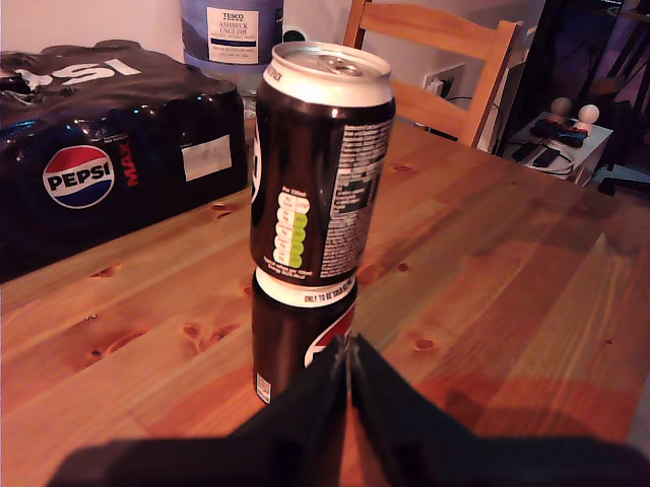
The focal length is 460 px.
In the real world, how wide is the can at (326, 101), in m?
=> Probably around 0.060m.
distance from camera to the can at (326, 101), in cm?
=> Its depth is about 18.5cm.
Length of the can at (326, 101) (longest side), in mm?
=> I'd guess 117mm.
